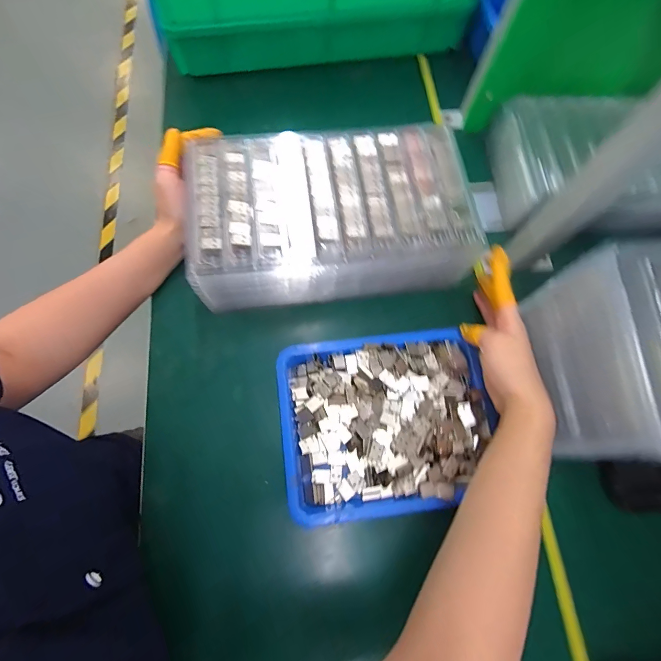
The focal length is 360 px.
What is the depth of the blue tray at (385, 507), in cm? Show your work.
Edges: (280, 426), (495, 426)
Real span: about 21.8 cm
Span in the image = 495 - 280 = 215 px
Depth = focal length * real span / span in the image = 360 * 21.8 / 215 = 36.5 cm
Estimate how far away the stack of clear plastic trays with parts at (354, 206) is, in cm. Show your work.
Edges: (185, 230), (473, 200)
Real span: about 32.2 cm
Span in the image = sqrt((473 - 185)^2 + (230 - 200)^2) = 290 px
Depth = focal length * real span / span in the image = 360 * 32.2 / 290 = 40.0 cm
